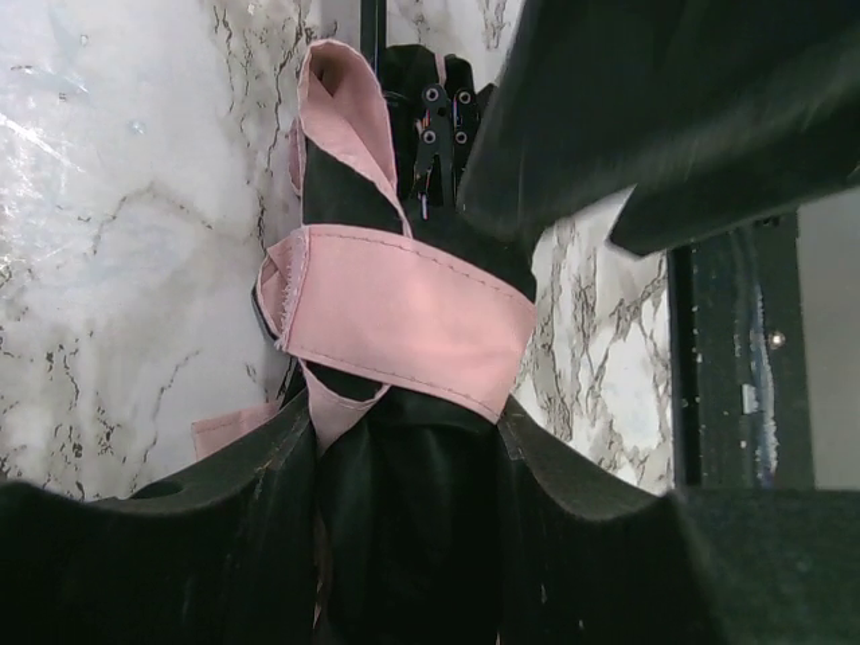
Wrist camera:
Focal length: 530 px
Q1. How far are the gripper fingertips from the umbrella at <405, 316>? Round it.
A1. Roughly 5 centimeters.

